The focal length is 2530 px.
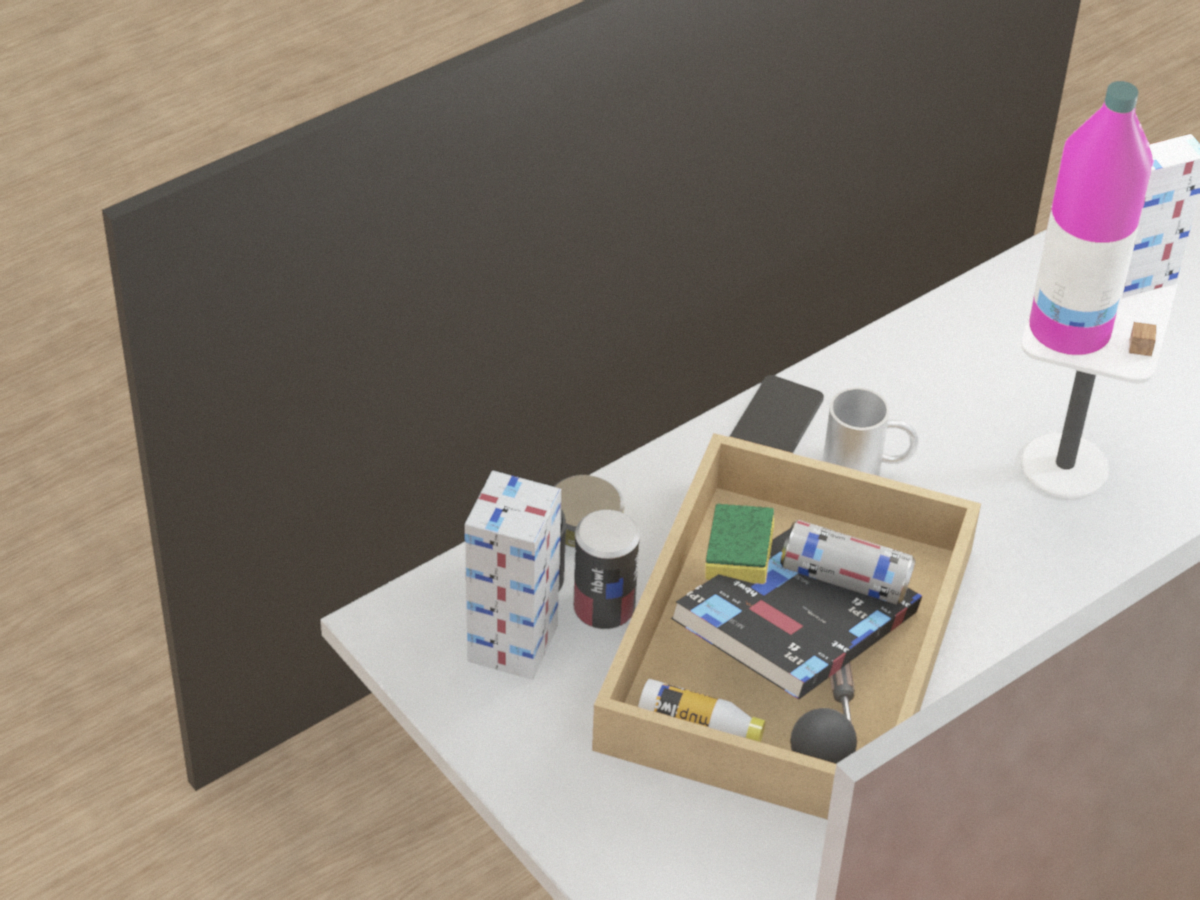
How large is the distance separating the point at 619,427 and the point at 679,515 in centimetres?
78.5

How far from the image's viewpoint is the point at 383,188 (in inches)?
112.50

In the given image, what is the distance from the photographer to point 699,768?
251.2cm

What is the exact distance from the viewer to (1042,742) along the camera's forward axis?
2011 mm

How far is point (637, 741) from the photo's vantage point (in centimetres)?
251.5

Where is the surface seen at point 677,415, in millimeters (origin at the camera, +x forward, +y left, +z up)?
(3524, -108, 48)

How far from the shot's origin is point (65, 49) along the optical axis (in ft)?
14.547

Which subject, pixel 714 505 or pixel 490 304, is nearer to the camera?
pixel 714 505

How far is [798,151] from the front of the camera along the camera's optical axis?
10.902 ft

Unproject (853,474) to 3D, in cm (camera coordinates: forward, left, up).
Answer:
(272.4, -27.3, -2.6)

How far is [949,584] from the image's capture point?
261.9 cm

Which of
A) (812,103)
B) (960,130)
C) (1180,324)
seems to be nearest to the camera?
(1180,324)

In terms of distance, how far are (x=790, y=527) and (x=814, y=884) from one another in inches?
15.32

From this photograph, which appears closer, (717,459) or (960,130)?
(717,459)

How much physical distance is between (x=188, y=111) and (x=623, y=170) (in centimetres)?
143.4

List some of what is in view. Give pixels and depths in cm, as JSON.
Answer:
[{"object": "ball", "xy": [824, 735], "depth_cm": 249.0}, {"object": "box", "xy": [512, 574], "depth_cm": 250.2}]

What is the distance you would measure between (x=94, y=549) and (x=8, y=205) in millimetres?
785

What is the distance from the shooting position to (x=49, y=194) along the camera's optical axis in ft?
13.665
